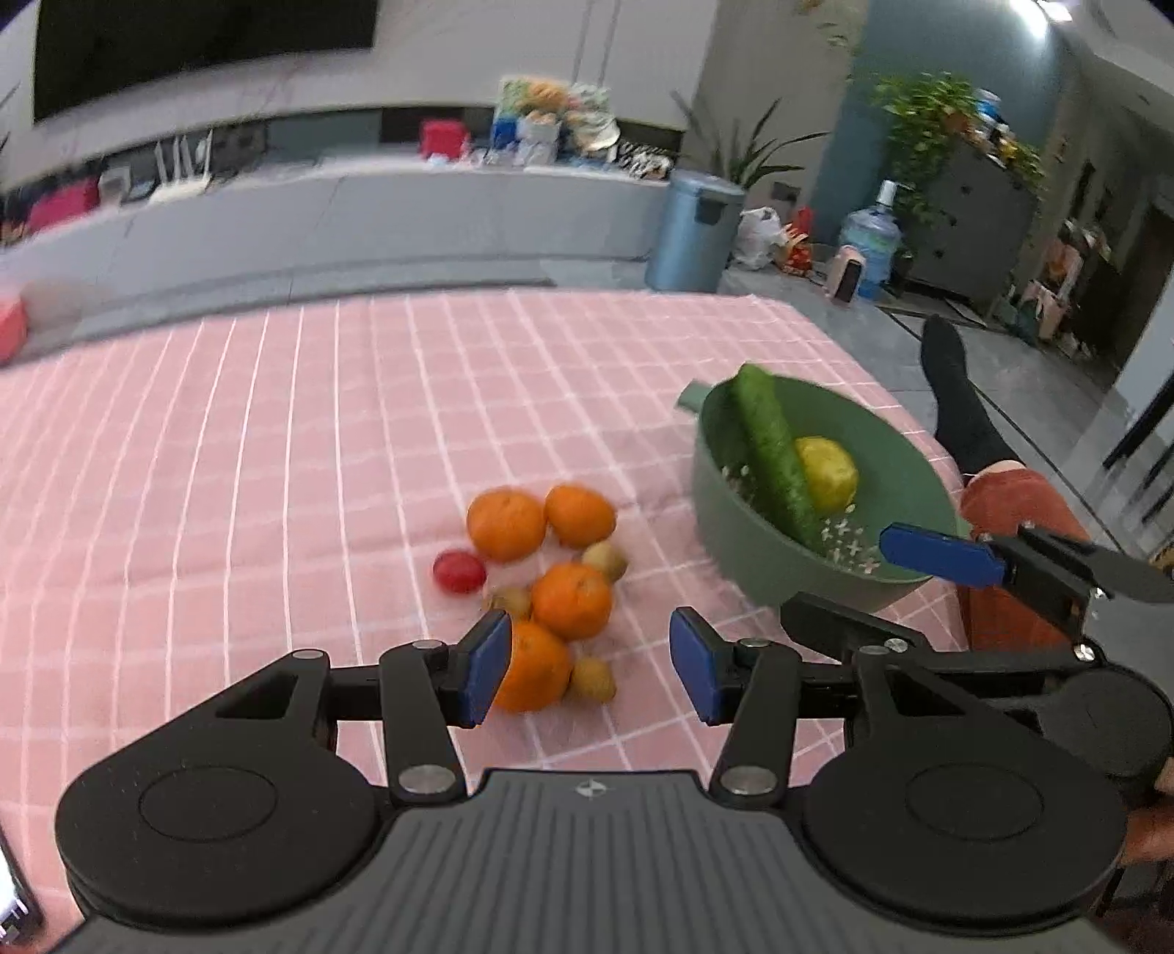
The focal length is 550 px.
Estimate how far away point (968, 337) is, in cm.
227.1
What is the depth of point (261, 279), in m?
1.362
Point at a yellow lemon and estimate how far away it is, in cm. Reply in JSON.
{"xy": [828, 474], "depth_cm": 35.7}
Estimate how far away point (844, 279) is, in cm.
192.5
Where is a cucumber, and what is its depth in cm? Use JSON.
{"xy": [775, 448], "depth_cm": 34.2}
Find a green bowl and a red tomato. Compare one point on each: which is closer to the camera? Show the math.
Green bowl: pixel (910, 481), depth: about 36.2 cm
Red tomato: pixel (459, 571), depth: about 28.9 cm
Compare the depths: 28.9 < 36.2
Answer: red tomato
